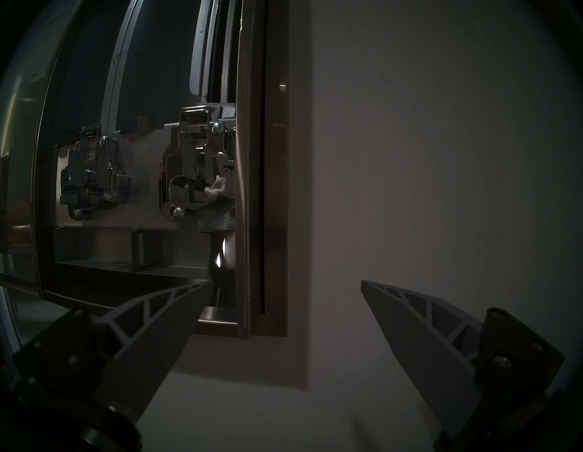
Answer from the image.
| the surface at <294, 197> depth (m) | 0.229 |
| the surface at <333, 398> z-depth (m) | 0.238 |
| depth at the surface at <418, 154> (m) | 0.216 |
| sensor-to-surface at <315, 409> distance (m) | 0.240 |
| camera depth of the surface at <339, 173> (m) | 0.224 |
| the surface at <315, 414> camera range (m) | 0.240 |
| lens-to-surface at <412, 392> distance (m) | 0.231 |
